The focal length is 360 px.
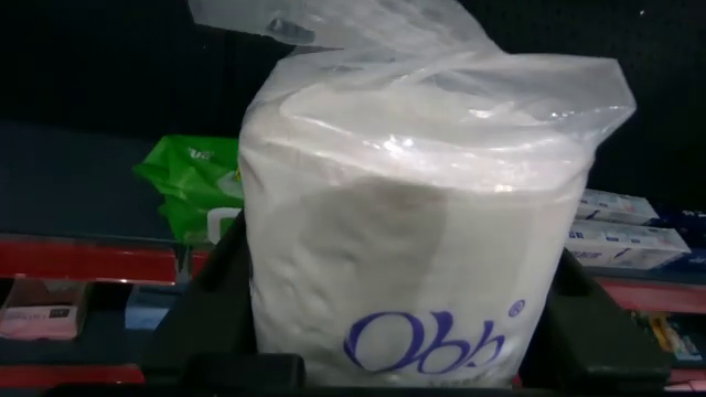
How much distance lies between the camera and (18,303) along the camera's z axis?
2.012 ft

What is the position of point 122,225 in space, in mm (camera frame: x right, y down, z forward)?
(-224, 27, 351)

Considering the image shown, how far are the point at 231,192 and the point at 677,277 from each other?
23.41 inches

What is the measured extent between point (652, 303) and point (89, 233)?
69.1 cm

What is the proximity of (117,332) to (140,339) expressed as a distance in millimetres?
43

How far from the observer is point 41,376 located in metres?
0.591

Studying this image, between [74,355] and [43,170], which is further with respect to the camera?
[74,355]

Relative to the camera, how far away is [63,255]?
338mm

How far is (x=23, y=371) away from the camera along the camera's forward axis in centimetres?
58.7

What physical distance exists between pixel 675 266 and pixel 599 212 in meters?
0.150

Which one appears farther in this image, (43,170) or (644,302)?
(644,302)

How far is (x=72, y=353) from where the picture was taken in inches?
24.26

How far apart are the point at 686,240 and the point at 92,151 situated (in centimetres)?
74.9

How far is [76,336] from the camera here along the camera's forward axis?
628 millimetres

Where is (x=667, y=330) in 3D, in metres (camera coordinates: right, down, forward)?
(0.818, 0.345, 0.934)

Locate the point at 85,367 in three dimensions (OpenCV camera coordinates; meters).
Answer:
(-0.455, 0.291, 0.612)

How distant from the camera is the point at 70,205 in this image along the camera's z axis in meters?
0.347

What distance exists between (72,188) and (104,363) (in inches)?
16.73

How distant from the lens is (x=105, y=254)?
1.135 ft

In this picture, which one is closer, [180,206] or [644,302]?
[180,206]

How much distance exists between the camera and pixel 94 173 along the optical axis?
1.215 feet
